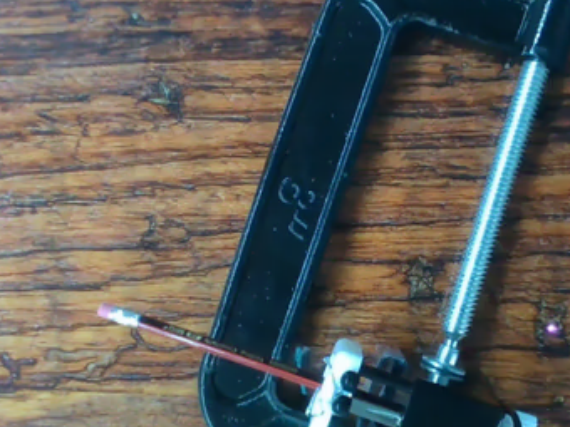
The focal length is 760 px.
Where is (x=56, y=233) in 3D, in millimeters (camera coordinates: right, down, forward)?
(-124, 11, 427)

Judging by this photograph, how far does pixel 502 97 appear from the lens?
41.3 centimetres

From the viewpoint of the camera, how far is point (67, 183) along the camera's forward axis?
0.427 metres

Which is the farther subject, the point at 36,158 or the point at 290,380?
the point at 36,158

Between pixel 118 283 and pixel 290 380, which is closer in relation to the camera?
pixel 290 380

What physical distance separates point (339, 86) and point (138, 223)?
0.133 metres

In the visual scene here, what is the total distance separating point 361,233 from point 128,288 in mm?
131

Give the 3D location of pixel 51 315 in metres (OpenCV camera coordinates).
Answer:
(-0.127, 0.056, 0.426)

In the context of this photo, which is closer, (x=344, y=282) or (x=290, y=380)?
(x=290, y=380)

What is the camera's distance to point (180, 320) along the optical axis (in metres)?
0.422

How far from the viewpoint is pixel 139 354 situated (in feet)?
1.386

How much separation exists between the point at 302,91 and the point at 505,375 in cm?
19.2

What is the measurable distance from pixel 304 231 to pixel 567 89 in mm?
166

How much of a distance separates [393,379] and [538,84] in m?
0.174

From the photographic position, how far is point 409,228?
41.4cm

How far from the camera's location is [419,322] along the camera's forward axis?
1.355 feet

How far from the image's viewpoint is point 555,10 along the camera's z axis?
1.273 ft

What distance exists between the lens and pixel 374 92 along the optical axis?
1.319 feet

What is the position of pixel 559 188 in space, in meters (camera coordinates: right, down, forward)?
(0.152, -0.014, 0.409)

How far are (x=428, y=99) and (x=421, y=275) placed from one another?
9.8 centimetres

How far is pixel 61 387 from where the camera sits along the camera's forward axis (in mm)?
425
